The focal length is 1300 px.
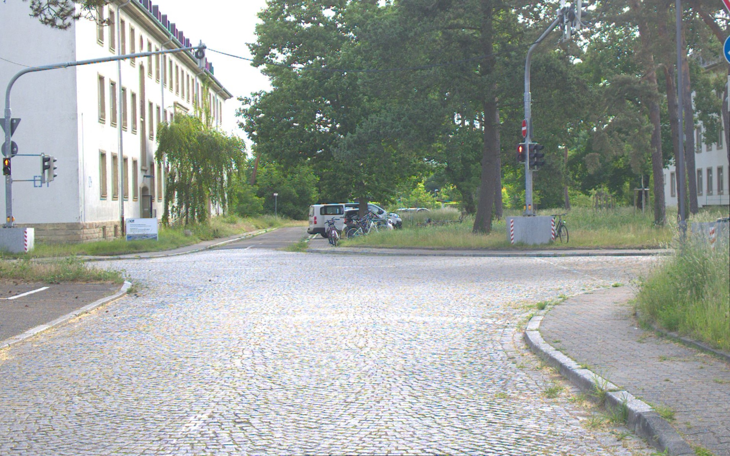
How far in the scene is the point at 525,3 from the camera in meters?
44.0

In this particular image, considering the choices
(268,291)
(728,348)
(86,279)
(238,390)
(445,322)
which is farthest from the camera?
(86,279)

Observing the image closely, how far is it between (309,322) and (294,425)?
778cm

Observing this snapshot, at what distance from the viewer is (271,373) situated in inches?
471

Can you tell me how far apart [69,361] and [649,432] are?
6.81 m

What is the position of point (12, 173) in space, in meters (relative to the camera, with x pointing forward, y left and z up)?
(54.01, 14.53, 2.08)

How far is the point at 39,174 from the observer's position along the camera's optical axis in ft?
177

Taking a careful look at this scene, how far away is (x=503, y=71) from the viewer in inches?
2000

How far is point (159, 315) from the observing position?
62.5 ft

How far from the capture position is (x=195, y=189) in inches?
2898

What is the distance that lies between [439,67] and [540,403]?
37.5m

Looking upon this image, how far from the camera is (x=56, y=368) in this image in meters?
12.9

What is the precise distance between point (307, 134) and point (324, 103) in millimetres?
3093

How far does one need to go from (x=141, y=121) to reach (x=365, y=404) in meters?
57.8

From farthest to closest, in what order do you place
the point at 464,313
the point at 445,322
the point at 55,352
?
1. the point at 464,313
2. the point at 445,322
3. the point at 55,352

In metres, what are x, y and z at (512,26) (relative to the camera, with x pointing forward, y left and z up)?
(48.86, -5.62, 7.36)

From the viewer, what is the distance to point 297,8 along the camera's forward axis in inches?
2551

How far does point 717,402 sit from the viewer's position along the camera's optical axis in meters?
9.39

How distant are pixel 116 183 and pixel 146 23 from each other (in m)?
12.3

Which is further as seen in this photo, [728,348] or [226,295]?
[226,295]

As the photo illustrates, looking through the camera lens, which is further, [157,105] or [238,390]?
[157,105]

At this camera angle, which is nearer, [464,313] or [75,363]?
[75,363]

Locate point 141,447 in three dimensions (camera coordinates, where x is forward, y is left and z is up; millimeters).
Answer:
(8360, 1417, -1428)
